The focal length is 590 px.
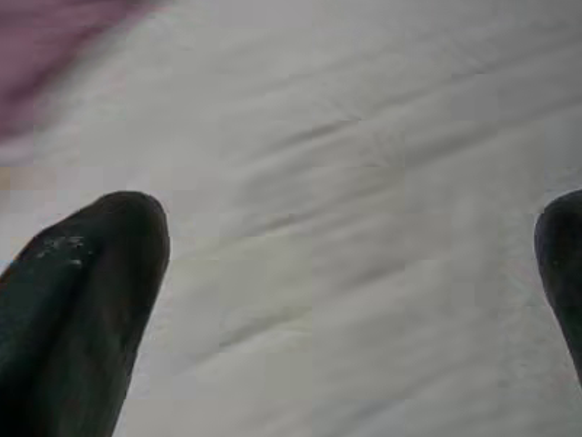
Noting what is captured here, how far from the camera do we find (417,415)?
1.340ft

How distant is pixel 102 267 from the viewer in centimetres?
7.5

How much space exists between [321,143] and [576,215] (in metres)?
0.531

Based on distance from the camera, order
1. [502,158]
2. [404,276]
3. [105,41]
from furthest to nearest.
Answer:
[105,41] → [502,158] → [404,276]

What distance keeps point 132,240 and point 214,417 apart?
1.121 ft

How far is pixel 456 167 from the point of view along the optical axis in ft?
1.950

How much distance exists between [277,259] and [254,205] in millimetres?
67

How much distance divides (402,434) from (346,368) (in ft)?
0.198

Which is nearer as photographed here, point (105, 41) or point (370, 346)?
point (370, 346)

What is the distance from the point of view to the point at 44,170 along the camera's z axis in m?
0.567

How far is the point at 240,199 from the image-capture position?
1.805 ft

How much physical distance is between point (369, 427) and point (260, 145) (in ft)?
1.008

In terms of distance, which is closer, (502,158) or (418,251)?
(418,251)

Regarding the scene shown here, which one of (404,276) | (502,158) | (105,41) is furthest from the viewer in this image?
(105,41)

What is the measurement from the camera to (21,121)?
613mm

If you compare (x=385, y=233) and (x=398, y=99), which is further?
(x=398, y=99)

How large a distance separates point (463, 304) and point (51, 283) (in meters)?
0.445

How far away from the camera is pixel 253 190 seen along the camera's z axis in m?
0.559

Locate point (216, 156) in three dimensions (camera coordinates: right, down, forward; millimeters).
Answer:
(-73, -62, 592)

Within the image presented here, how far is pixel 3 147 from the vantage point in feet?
1.916

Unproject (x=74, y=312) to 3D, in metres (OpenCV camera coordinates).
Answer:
(-0.024, 0.010, 0.068)

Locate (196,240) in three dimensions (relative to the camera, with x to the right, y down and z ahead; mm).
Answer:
(-81, 18, 514)

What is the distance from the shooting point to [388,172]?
587 millimetres
